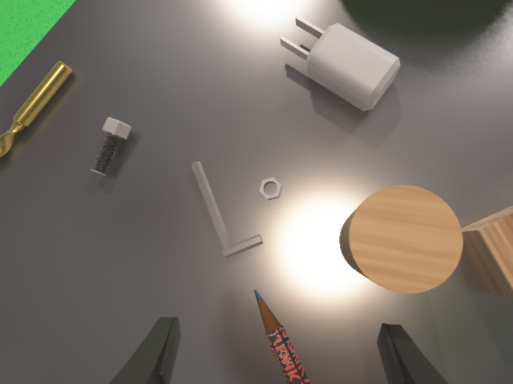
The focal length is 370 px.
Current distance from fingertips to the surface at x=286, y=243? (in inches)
2.0in
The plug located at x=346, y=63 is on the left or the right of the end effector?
right
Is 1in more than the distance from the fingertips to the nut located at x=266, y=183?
no
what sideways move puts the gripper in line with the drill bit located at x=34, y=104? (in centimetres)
left: 13.5cm
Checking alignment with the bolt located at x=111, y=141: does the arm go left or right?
left
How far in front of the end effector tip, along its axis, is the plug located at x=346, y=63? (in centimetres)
8.2cm
